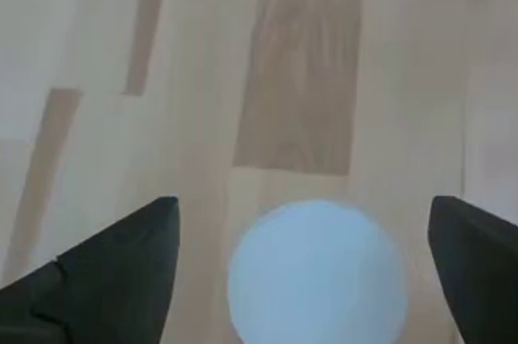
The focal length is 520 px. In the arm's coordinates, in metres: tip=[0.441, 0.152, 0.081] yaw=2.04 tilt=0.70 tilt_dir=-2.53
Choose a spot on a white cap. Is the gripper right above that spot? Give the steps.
White cap: pixel (314, 292)
Going straight down, the gripper lands at: (309, 232)
Gap right in the image ≈ 0.001 m
Gap up in the image ≈ -0.015 m
Image right, in the arm's axes = (cos(yaw), sin(yaw)) = (cos(2.04), sin(2.04)) = (-0.452, 0.892)
Image up, in the arm's axes = (-sin(yaw), cos(yaw)) = (-0.892, -0.452)
Move = gap right × image right + gap up × image up = 0.001 × (-0.452, 0.892) + (-0.015) × (-0.892, -0.452) = (0.013, 0.008) m
New position = tip + move = (0.441, 0.152) + (0.013, 0.008) = (0.454, 0.160) m
Distance to move = √(0.013² + 0.008²) = 0.015 m
Lined up (within 0.02 m)? 0.015 < 0.02, so yes
